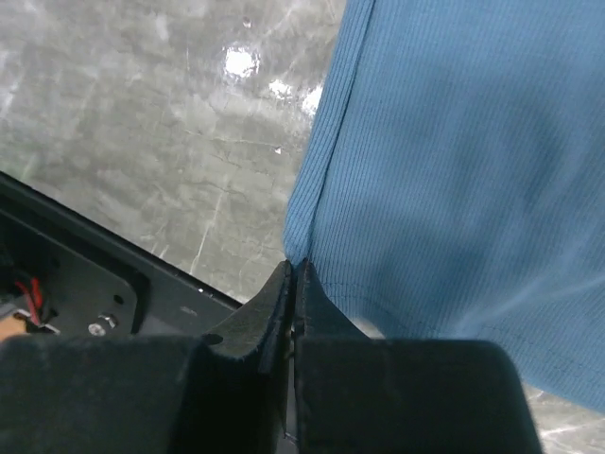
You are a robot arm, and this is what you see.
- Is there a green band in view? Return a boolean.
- False
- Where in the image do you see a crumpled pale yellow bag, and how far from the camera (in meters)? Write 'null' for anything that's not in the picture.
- null
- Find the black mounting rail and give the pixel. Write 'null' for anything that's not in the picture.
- (x=85, y=274)
